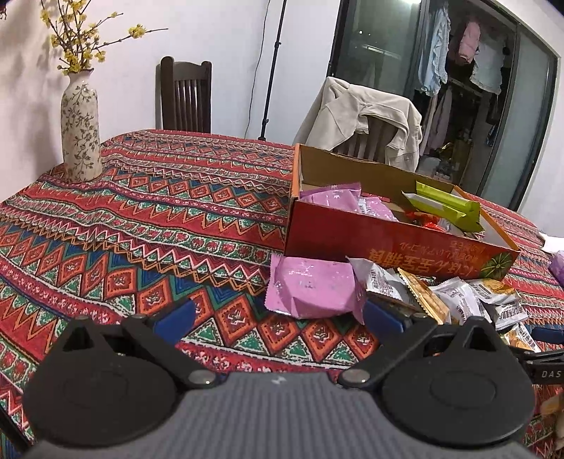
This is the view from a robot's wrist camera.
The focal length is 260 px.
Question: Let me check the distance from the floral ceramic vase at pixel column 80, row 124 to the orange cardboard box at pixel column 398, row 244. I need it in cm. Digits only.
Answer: 48.1

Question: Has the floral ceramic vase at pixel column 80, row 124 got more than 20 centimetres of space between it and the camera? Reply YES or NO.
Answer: YES

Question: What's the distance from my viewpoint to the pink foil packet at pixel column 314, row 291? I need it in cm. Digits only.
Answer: 21.5

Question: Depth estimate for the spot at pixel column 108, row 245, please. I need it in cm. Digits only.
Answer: 23.2

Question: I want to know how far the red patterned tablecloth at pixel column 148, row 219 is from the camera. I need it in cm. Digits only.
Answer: 30.0

